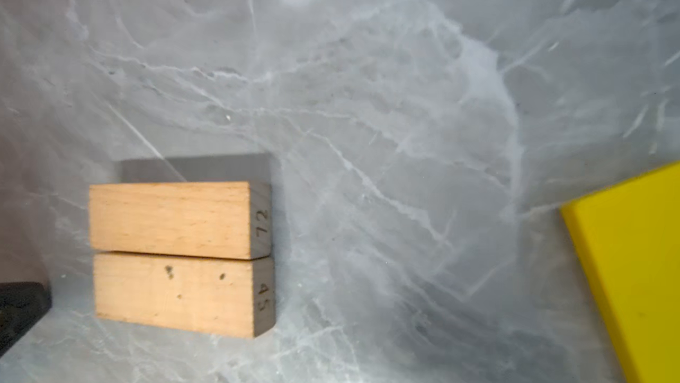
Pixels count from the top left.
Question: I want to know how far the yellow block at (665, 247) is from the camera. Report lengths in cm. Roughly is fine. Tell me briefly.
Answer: Approximately 8 centimetres.

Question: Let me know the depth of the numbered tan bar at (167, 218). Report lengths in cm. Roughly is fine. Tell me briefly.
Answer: 13 centimetres or so.

